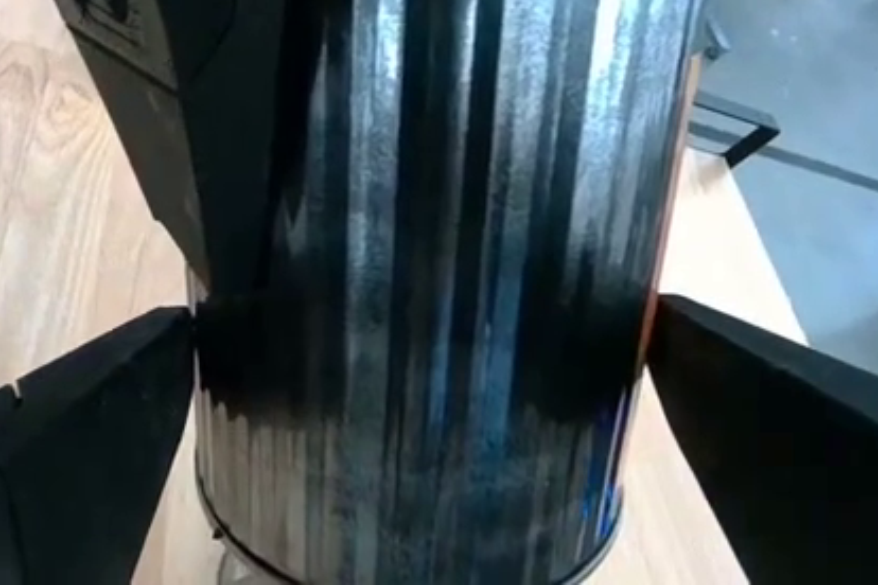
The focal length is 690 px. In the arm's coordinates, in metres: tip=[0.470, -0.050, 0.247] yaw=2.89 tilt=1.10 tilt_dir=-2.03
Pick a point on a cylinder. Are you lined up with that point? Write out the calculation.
Cylinder: pixel (423, 363)
Going straight down, the gripper lands at: (419, 323)
Error right in the picture ≈ -0.008 m
Error up in the picture ≈ -0.017 m
Picture right, in the arm's axes = (cos(yaw), sin(yaw)) = (cos(2.89), sin(2.89)) = (-0.969, 0.249)
Picture up, in the arm's axes = (-sin(yaw), cos(yaw)) = (-0.249, -0.969)
Move = error right · picture right + error up · picture up = -0.008 · (-0.969, 0.249) + (-0.017) · (-0.249, -0.969) = (0.012, 0.014) m
Goal = tip + move = (0.470, -0.050) + (0.012, 0.014) = (0.482, -0.036) m
Distance to move = √(0.012² + 0.014²) = 0.018 m
Lined up (within 0.02 m)? 0.018 < 0.02, so yes
